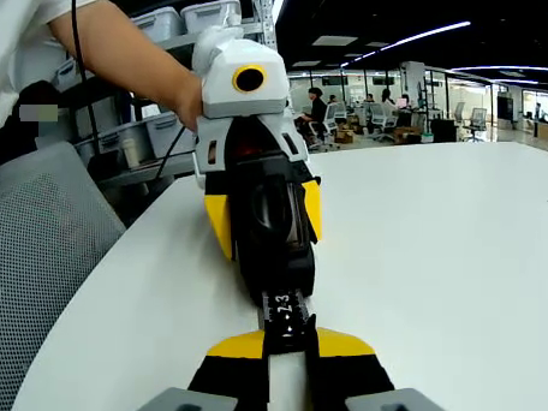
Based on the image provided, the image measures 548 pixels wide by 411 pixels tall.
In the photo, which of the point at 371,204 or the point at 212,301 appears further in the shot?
the point at 371,204

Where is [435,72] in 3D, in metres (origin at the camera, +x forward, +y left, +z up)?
(4.487, -3.720, 3.175)

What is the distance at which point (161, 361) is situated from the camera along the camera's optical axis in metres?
0.11

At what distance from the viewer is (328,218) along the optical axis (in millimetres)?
259

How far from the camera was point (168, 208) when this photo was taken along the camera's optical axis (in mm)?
368

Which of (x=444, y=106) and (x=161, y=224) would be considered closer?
(x=161, y=224)

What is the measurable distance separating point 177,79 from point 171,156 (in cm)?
105.6

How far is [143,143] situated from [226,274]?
1.29m

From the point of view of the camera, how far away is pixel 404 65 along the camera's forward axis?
4.63m

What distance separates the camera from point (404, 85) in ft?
15.59

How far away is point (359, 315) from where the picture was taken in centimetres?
13.1

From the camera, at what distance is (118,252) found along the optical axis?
24.7 centimetres

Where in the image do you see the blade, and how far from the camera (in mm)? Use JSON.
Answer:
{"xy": [284, 314], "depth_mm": 124}

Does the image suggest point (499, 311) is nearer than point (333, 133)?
Yes

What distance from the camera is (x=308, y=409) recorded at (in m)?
0.08

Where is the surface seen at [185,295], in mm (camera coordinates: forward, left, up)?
(171, 66, -65)

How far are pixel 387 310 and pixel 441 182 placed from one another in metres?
0.28

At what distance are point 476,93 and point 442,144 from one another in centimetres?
616.7
